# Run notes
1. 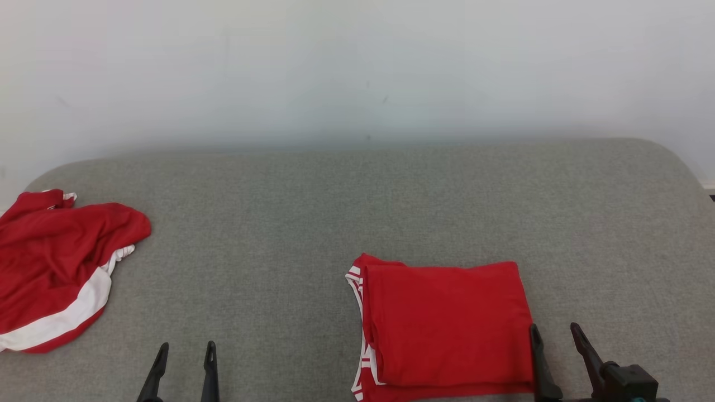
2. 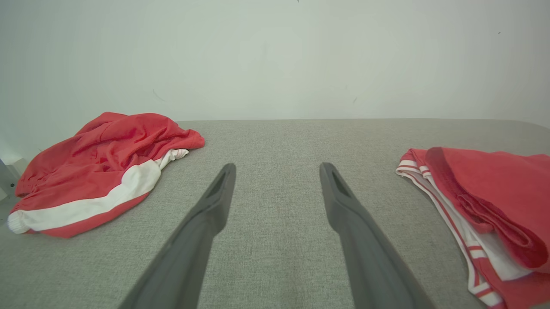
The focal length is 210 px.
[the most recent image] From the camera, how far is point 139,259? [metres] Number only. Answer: 0.193
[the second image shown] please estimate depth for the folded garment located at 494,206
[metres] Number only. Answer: 0.181
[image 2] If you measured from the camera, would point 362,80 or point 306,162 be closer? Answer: point 306,162
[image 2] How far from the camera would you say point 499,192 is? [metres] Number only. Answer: 0.198
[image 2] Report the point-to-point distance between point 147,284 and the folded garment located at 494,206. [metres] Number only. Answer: 0.268
